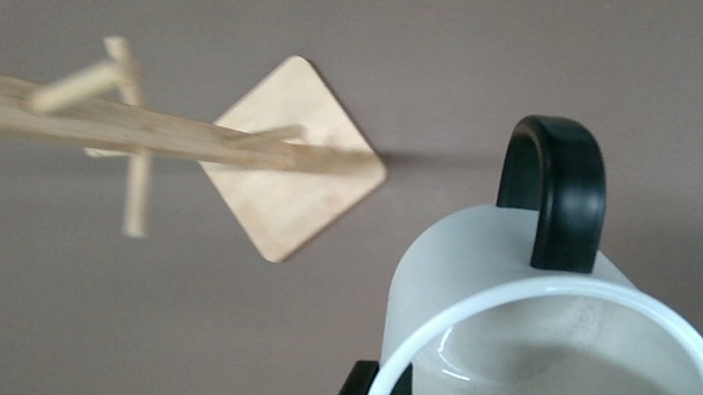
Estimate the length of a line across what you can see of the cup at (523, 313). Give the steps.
Physical size ≈ 7.9 cm
Endpoints: (390, 303), (690, 326)
Size in pixels = sqrt((690 - 390)^2 + (326 - 303)^2) = 301 px
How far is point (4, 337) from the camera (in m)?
0.614
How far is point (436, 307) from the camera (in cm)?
11.9
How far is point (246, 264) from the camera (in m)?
0.549
